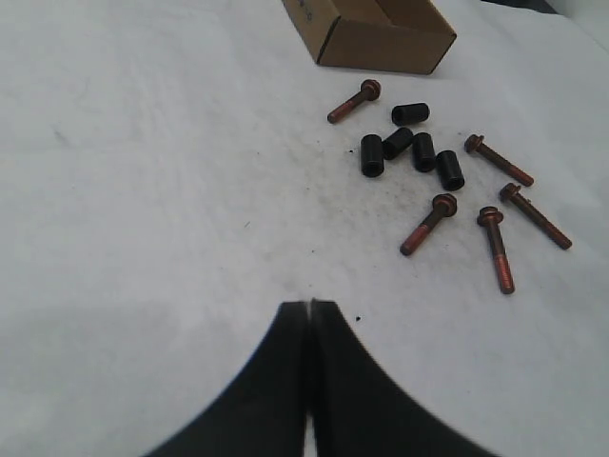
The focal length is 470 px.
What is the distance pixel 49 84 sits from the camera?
29.9 centimetres

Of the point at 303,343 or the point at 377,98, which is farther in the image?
the point at 377,98

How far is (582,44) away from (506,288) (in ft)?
1.997

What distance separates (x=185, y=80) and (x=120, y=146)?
0.086 metres

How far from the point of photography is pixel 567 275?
37.9 centimetres

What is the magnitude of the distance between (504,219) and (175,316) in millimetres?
284

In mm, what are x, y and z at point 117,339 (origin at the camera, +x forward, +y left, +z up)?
(222, 88, -61)

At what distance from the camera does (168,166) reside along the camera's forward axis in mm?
295

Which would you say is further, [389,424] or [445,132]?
[445,132]

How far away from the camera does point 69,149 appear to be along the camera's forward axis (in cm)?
27.6

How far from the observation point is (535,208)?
405mm

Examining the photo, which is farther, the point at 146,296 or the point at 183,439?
the point at 146,296

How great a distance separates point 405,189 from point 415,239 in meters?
0.055

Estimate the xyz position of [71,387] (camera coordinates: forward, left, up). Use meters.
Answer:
(0.203, 0.100, -0.076)

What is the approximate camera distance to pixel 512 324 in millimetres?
323

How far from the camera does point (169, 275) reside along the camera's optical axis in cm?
25.0

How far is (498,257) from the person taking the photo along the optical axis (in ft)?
1.155

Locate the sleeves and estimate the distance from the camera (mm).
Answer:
(397,142), 382 mm
